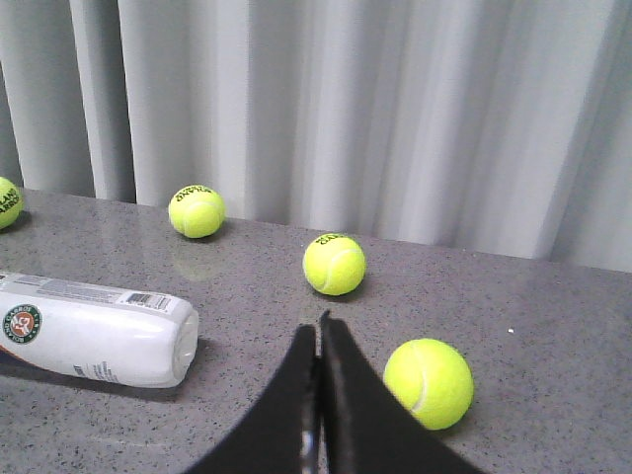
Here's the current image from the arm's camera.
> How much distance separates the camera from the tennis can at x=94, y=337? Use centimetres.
36.2 centimetres
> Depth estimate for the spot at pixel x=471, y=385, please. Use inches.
14.4 inches
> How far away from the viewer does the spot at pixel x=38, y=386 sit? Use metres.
0.390 metres
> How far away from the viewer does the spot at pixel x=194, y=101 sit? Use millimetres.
665 millimetres
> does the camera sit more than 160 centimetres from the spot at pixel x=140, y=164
No
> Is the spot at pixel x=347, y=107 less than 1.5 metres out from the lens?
Yes
